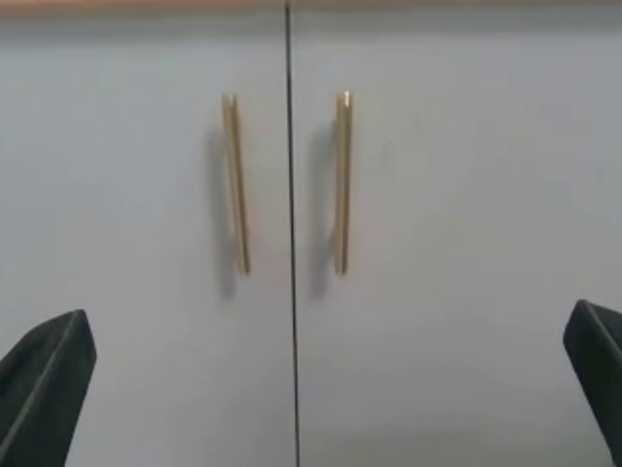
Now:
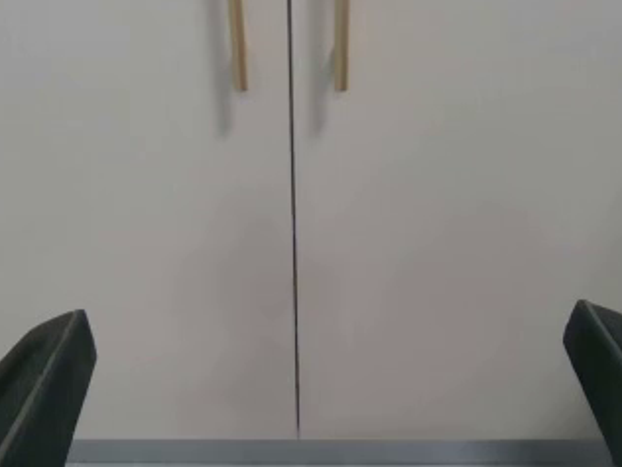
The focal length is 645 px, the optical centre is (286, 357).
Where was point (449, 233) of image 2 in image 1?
[447, 378]
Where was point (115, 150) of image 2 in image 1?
[119, 310]
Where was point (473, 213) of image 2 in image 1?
[470, 362]
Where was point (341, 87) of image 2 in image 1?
[342, 268]
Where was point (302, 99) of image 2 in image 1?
[303, 269]
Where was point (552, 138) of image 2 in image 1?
[547, 301]
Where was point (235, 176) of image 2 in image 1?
[237, 331]
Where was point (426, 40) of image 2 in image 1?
[424, 221]
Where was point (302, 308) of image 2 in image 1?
[302, 438]
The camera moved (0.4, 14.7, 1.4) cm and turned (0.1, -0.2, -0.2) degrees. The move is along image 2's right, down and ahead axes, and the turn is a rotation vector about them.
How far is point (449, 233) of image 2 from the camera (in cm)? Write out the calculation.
In image 1: (447, 378)
Lens distortion: small
With the camera's turn undone = (447, 378) rotated by (-0.1, 0.2, 0.2) degrees = (449, 380)
Shift in y = 380 - 233 = 147 px
Pixels from centre = 380 - 357 = 23 px
Depth = (focal length * move down - pixels from centre * move ahead) / shift = (645 * 14.7 - 23 * 1.4) / 147 = (9481.5 - 32.2) / 147 = 9449.3 / 147 = 64.3 cm
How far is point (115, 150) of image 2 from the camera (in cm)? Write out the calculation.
In image 1: (119, 310)
Lens distortion: small
With the camera's turn undone = (119, 310) rotated by (-0.1, 0.2, 0.2) degrees = (122, 311)
Shift in y = 311 - 150 = 161 px
Pixels from centre = 311 - 357 = -46 px
Depth = (focal length * move down - pixels from centre * move ahead) / shift = (645 * 14.7 - (-46) * 1.4) / 161 = (9481.5 - (-64.4)) / 161 = 9545.9 / 161 = 59.3 cm
